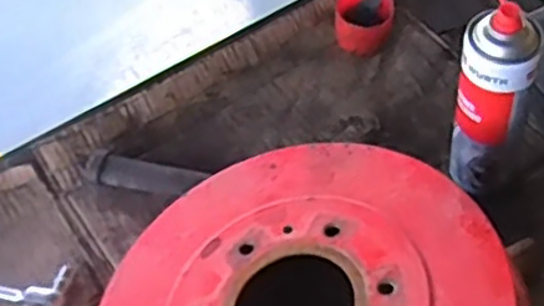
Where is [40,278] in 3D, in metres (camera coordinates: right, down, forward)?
(-0.212, 0.114, 0.755)

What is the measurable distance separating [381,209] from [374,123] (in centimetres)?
22.6

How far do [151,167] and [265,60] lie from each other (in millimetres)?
190

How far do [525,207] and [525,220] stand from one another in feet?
0.042

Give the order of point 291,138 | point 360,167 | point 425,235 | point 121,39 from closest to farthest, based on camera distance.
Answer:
point 425,235
point 360,167
point 291,138
point 121,39

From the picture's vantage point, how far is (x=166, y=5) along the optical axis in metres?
2.175

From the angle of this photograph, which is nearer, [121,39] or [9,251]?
[9,251]

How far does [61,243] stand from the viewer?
776 mm

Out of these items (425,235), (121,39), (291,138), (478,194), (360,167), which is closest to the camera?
(425,235)

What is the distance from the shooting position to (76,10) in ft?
7.141

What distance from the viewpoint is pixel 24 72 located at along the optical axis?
2.077 metres

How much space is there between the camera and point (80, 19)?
2.158 m

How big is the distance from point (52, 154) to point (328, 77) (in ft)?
0.985

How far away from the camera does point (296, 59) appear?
2.905 ft

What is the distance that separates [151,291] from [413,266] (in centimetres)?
20.6

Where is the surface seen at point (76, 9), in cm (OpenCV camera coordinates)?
(-53.2, -39.4, 218.0)

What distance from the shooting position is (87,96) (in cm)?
201.8

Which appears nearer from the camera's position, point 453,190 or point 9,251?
point 453,190

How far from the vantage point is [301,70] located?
2.884 feet

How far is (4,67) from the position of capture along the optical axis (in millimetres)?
2097

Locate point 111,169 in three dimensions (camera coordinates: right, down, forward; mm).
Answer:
(-157, 16, 792)

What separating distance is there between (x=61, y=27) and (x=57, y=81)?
0.184 meters

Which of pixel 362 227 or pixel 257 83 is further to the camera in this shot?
pixel 257 83
